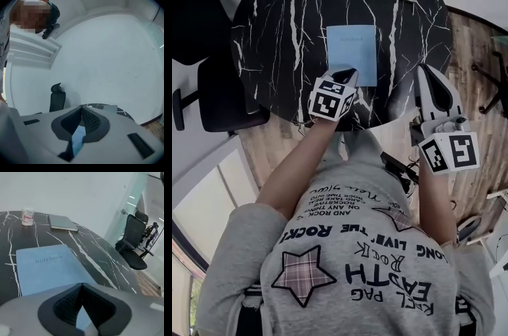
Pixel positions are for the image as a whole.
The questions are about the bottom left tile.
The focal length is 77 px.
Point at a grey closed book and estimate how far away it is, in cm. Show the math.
Position in the image: (63, 222)
Opposite edges: (49, 221), (74, 224)
Size in the image = sqrt((74 - 49)^2 + (224 - 221)^2) = 25 px
True size ≈ 15.1 cm
Depth = focal length * true size / size in the image = 77 * 15.1 / 25 = 46.5 cm
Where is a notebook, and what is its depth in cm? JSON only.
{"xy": [51, 268], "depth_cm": 17.8}
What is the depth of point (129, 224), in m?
1.12
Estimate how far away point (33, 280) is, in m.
0.13
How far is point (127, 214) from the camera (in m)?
1.29
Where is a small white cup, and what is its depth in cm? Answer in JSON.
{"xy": [27, 216], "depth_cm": 27.4}
